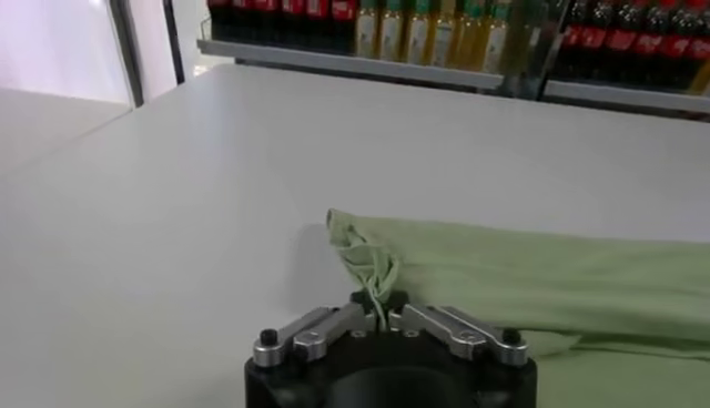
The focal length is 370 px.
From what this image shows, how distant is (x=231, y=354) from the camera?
0.19 meters

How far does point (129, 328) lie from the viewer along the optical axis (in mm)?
197

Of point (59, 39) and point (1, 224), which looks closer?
point (1, 224)

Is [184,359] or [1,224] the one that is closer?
[184,359]

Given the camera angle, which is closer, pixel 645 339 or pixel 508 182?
pixel 645 339

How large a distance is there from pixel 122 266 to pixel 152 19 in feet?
6.09

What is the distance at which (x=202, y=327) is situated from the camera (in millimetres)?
201

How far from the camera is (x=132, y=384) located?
177 mm

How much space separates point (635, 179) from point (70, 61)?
90.84 inches

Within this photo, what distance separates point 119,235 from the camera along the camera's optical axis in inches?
9.86

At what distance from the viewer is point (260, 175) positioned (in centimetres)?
32.5

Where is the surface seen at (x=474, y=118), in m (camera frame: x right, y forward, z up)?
(0.149, 0.468, 0.115)

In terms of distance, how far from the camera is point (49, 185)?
289 millimetres

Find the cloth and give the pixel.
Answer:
[372, 272]

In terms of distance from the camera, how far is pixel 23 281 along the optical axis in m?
0.21

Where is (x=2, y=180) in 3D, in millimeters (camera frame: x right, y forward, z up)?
(-286, 291, 22)

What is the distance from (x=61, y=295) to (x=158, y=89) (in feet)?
6.54

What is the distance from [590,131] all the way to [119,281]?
0.53 metres
